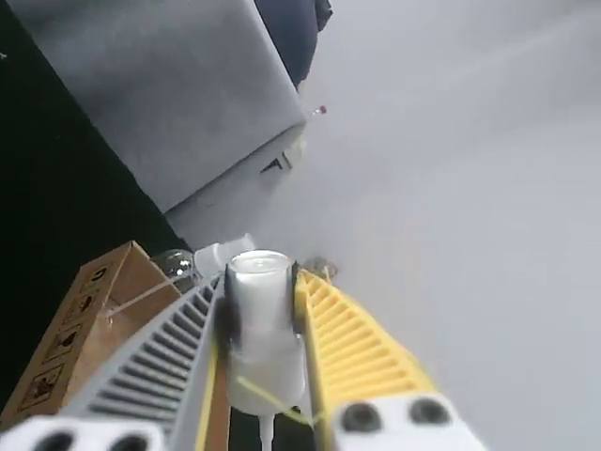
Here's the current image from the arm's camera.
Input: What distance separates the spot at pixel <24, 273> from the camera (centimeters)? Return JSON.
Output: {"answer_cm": 30.4}
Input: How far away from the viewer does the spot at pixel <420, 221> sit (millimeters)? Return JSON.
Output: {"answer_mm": 1366}
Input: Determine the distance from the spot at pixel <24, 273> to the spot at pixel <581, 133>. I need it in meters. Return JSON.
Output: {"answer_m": 1.559}
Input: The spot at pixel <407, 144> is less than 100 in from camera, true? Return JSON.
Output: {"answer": true}
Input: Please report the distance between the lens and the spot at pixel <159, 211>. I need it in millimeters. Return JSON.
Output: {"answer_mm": 535}
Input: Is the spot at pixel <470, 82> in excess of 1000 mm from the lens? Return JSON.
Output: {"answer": true}
